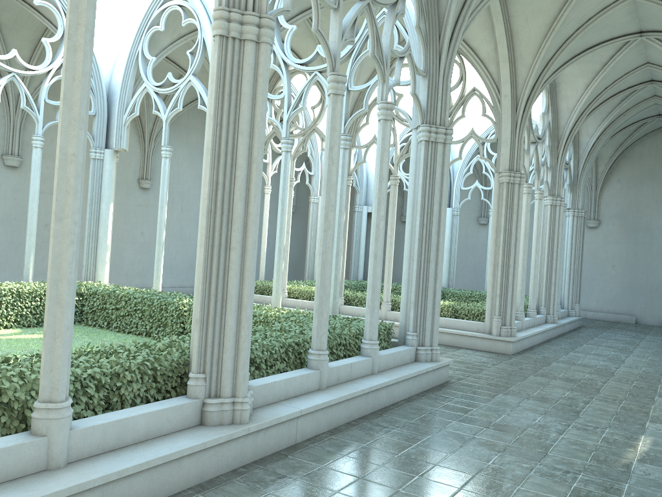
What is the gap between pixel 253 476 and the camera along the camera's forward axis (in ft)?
16.1

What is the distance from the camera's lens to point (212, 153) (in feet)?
16.8

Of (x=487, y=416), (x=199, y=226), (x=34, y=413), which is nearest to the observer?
(x=34, y=413)

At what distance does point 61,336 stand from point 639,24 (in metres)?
14.4

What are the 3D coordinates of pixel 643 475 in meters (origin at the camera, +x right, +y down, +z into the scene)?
(3.04, 2.20, 5.58)

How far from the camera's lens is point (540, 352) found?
43.6ft

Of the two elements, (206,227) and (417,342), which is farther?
(417,342)

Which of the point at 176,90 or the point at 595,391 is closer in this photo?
the point at 595,391

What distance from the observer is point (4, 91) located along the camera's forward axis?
51.7ft

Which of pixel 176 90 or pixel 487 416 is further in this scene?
pixel 176 90

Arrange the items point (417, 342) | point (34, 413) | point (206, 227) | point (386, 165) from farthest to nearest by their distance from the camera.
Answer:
point (417, 342) → point (386, 165) → point (206, 227) → point (34, 413)

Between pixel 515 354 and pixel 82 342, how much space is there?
8.92 m

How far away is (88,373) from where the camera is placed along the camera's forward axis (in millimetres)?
4682

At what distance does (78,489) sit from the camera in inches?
145

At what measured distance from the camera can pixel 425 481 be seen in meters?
5.04

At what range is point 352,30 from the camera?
23.5 feet

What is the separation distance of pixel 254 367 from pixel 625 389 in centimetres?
673

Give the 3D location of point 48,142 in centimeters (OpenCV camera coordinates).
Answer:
(-836, -312, 1695)

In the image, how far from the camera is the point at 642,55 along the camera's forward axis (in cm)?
1529

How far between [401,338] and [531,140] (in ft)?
27.1

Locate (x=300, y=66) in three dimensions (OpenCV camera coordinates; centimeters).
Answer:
(-57, -336, 1062)

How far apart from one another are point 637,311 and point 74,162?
932 inches

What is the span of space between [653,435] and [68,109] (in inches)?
285
